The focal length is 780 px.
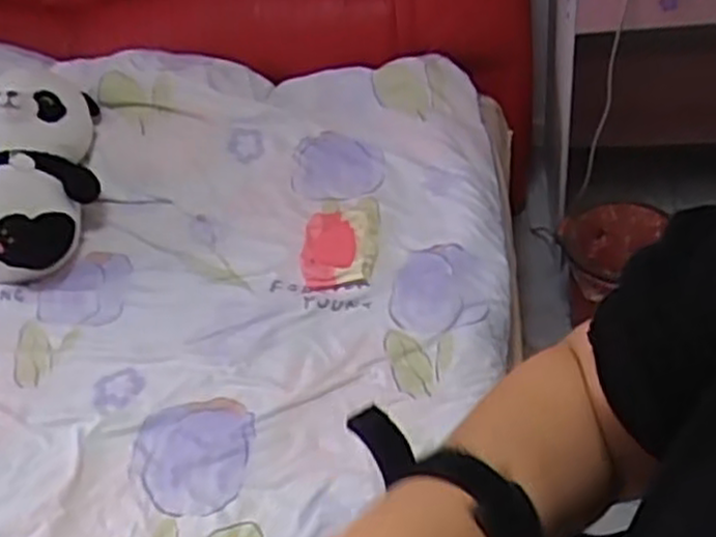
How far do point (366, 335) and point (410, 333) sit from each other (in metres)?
0.073

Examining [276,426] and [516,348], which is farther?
[516,348]

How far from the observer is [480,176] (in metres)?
1.416

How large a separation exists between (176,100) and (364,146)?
39.6 cm

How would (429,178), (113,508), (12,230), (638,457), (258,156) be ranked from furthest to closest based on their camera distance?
(258,156)
(429,178)
(12,230)
(113,508)
(638,457)

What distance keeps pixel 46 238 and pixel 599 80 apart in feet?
3.560

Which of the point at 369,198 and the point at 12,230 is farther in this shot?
the point at 369,198

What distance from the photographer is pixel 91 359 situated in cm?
123.3

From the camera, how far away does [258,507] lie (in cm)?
103.9

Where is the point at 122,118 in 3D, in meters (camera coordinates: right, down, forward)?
(-0.464, -0.296, 1.560)

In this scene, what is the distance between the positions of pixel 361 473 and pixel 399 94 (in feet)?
2.626

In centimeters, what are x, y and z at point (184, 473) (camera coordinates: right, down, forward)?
(-23.5, 27.9, 107.3)

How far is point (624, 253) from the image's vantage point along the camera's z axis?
63.54 inches

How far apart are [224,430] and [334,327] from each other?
234 millimetres

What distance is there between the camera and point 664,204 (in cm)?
170.5

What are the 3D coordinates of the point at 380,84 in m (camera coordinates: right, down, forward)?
(0.045, -0.362, 1.538)

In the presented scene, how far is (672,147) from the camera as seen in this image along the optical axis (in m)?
1.635

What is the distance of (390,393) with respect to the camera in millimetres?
1141

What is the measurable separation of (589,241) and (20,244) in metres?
1.068

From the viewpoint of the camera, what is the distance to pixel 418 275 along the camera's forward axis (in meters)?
1.254

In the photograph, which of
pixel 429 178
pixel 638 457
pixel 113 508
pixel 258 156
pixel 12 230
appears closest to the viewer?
pixel 638 457

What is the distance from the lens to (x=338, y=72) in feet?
5.219

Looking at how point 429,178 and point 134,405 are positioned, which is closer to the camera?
point 134,405
